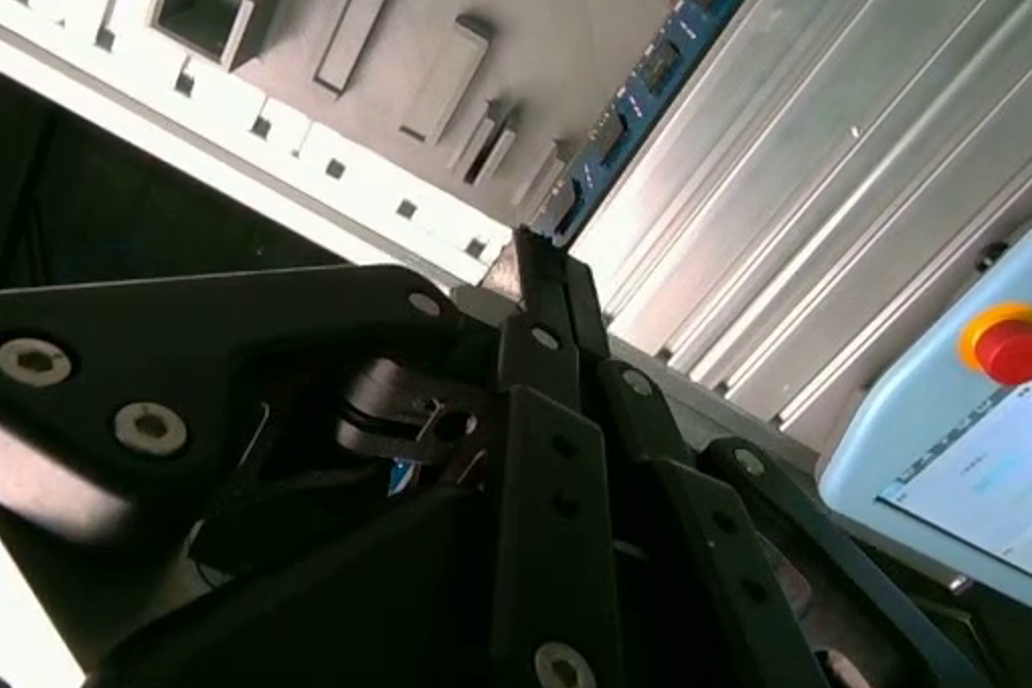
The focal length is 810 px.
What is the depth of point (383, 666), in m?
0.067
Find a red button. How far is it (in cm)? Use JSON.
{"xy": [1016, 353], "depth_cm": 35.2}
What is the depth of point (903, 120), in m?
0.362
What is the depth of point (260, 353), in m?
0.091
